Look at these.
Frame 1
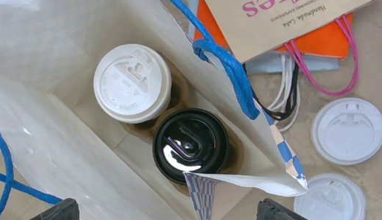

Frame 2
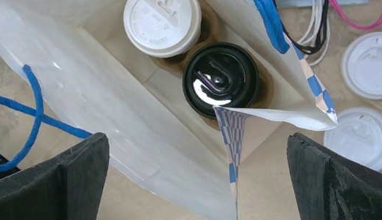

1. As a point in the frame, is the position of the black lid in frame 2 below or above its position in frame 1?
Above.
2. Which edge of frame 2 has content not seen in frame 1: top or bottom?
Bottom.
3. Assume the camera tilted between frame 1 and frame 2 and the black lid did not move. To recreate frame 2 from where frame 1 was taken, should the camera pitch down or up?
Down.
